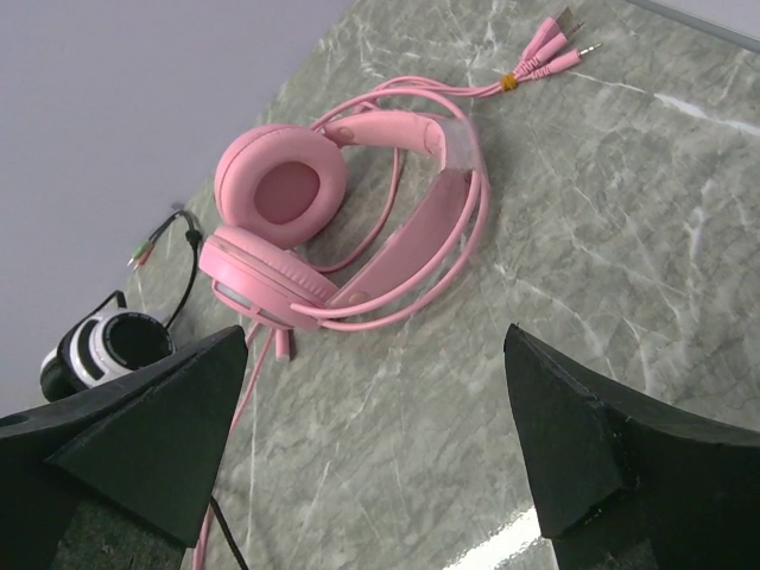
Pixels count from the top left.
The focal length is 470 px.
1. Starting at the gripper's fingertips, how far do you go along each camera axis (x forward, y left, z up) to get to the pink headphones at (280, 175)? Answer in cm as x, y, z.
(21.2, 7.8, 10.2)
